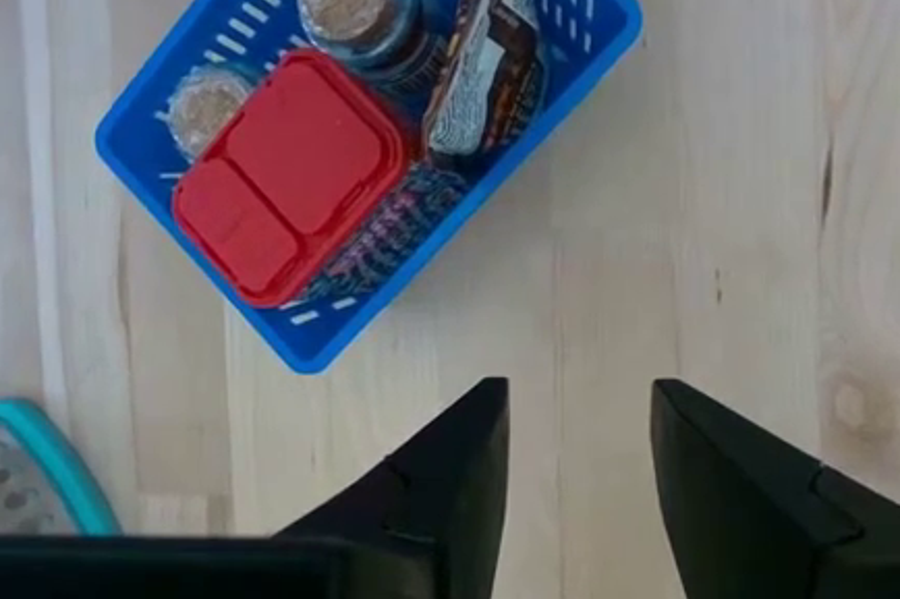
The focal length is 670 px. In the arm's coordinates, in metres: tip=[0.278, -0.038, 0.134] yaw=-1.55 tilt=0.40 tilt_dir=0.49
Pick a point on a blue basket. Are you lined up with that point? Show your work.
Blue basket: at (241, 27)
Going straight down, the gripper lands at: (618, 345)
Offset right in the image ≈ -0.124 m
Offset up in the image ≈ 0.111 m
Image right, in the arm's axes = (cos(yaw), sin(yaw)) = (cos(-1.55), sin(-1.55)) = (0.021, -1.000)
Image up, in the arm's axes = (-sin(yaw), cos(yaw)) = (1.000, 0.021)
Move = offset right × image right + offset up × image up = -0.124 × (0.021, -1.000) + 0.111 × (1.000, 0.021) = (0.108, 0.126) m
New position = tip + move = (0.278, -0.038) + (0.108, 0.126) = (0.386, 0.088) m
Distance to move = √(0.108² + 0.126²) = 0.166 m
Lined up (within 0.02 m)? 0.166 ≥ 0.02, so no
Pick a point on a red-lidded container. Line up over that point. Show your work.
Red-lidded container: at (287, 183)
Going straight down, the gripper lands at: (618, 345)
Offset right in the image ≈ -0.084 m
Offset up in the image ≈ 0.049 m
Image right, in the arm's axes = (cos(yaw), sin(yaw)) = (cos(-1.55), sin(-1.55)) = (0.021, -1.000)
Image up, in the arm's axes = (-sin(yaw), cos(yaw)) = (1.000, 0.021)
Move = offset right × image right + offset up × image up = -0.084 × (0.021, -1.000) + 0.049 × (1.000, 0.021) = (0.047, 0.085) m
New position = tip + move = (0.278, -0.038) + (0.047, 0.085) = (0.325, 0.047) m
Distance to move = √(0.047² + 0.085²) = 0.097 m
Lined up before the move (within 0.02 m)? 0.097 ≥ 0.02, so no
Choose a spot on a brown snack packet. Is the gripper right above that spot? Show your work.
Brown snack packet: at (494, 75)
Going straight down, the gripper lands at: (618, 345)
Offset right in the image ≈ -0.034 m
Offset up in the image ≈ 0.087 m
Image right, in the arm's axes = (cos(yaw), sin(yaw)) = (cos(-1.55), sin(-1.55)) = (0.021, -1.000)
Image up, in the arm's axes = (-sin(yaw), cos(yaw)) = (1.000, 0.021)
Move = offset right × image right + offset up × image up = -0.034 × (0.021, -1.000) + 0.087 × (1.000, 0.021) = (0.086, 0.036) m
New position = tip + move = (0.278, -0.038) + (0.086, 0.036) = (0.364, -0.002) m
Distance to move = √(0.086² + 0.036²) = 0.093 m
Lined up (within 0.02 m)? 0.093 ≥ 0.02, so no
